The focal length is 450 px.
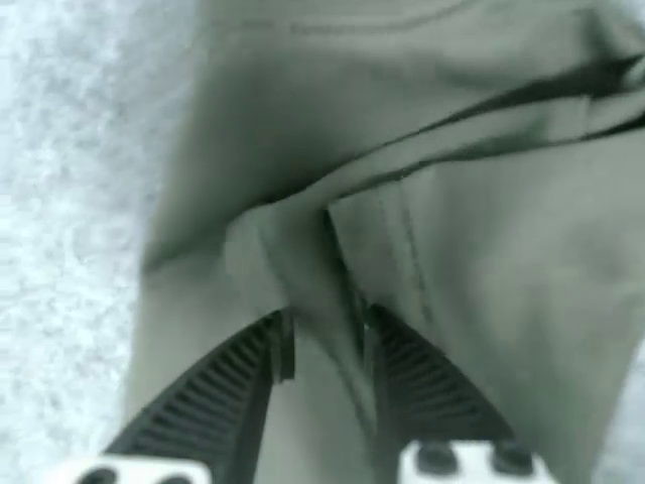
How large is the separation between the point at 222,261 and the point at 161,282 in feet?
0.069

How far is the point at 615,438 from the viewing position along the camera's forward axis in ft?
0.435

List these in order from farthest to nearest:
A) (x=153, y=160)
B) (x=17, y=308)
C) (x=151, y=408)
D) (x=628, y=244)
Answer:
1. (x=17, y=308)
2. (x=153, y=160)
3. (x=628, y=244)
4. (x=151, y=408)

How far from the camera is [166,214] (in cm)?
12.7

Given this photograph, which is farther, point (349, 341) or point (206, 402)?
point (349, 341)

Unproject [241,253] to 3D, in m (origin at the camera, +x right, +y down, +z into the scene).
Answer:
(-0.022, 0.003, 0.128)

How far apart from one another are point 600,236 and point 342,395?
8.3 cm

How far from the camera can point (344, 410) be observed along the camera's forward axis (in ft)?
0.457

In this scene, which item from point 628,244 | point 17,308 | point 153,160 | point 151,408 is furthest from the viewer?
point 17,308

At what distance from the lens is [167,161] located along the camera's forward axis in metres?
0.139

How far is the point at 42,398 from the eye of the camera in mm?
167

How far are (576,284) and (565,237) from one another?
1.4 centimetres

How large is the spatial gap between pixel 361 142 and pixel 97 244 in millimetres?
94

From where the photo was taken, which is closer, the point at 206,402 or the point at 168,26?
the point at 206,402

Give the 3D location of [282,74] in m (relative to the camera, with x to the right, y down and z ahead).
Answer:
(-0.008, -0.036, 0.099)

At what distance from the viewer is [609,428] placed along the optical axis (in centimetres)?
13.1

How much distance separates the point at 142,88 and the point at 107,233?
47 millimetres

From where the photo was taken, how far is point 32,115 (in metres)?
0.143

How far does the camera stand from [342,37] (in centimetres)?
9.3

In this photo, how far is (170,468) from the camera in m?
0.072

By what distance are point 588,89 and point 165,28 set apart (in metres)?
0.111

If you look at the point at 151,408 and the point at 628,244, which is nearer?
the point at 151,408

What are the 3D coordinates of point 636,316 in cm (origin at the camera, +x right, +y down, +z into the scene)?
(8.4, 1.9, 12.1)
